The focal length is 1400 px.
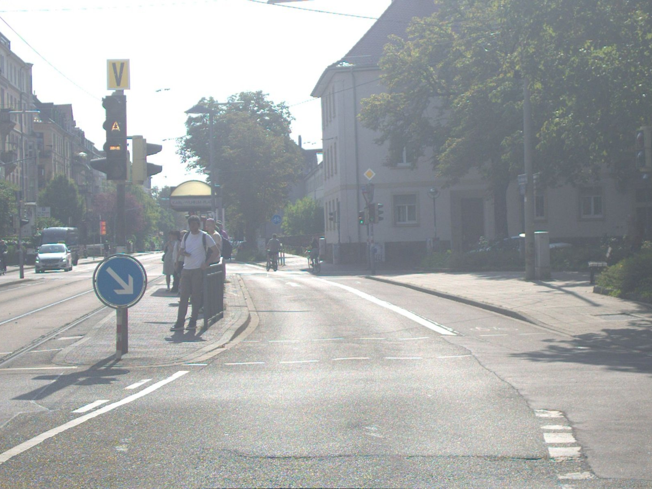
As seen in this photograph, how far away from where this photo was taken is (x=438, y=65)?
63.8 meters

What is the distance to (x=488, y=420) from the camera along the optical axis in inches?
450

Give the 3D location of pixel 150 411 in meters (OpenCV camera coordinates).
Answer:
(-1.54, 1.46, 12.22)

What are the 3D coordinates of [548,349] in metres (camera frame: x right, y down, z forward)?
(3.08, 1.44, 19.45)

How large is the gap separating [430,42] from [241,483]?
5528 centimetres

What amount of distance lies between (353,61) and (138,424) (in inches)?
2471

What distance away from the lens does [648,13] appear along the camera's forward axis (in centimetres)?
2848

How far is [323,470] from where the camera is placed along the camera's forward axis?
360 inches

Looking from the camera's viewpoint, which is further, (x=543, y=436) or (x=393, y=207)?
(x=393, y=207)

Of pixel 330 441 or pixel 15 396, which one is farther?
pixel 15 396

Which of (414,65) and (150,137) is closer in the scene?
(150,137)

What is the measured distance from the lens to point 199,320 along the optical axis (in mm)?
21976

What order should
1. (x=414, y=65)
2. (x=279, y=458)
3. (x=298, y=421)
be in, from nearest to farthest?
(x=279, y=458)
(x=298, y=421)
(x=414, y=65)

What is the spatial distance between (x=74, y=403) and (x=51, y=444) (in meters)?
2.80

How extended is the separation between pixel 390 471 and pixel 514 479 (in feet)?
2.64

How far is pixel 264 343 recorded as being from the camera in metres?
20.3

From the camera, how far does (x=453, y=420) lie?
11621 millimetres

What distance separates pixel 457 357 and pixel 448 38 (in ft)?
152

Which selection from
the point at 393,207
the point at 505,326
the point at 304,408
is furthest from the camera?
the point at 393,207

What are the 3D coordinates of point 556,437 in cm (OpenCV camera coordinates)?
(172, 144, 1051)

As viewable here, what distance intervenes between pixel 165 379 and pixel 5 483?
6.43m

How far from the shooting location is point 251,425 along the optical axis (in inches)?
443

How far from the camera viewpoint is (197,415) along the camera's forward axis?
1196 cm
